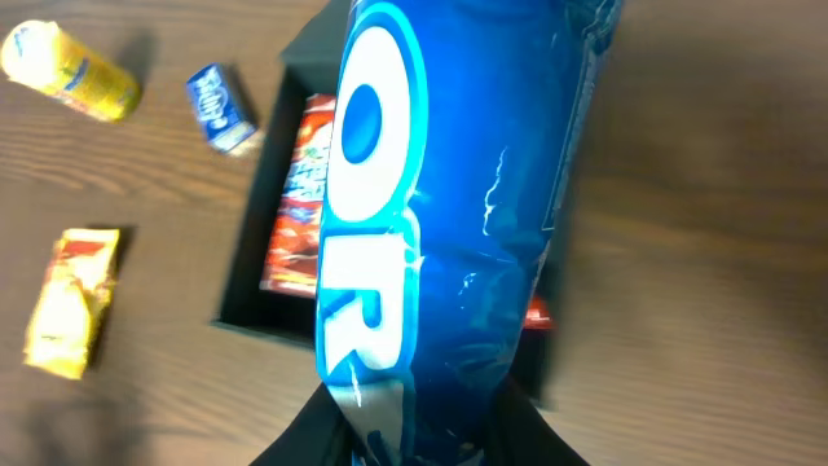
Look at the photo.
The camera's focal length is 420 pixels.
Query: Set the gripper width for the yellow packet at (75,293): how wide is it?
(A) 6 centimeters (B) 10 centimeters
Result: A
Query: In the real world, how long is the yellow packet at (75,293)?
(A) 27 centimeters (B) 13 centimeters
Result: B
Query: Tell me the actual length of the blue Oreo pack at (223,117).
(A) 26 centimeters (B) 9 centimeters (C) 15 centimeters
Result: B
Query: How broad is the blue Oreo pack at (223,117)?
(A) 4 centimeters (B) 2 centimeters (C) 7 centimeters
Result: A
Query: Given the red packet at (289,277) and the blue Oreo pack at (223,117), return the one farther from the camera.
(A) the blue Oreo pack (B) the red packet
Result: A
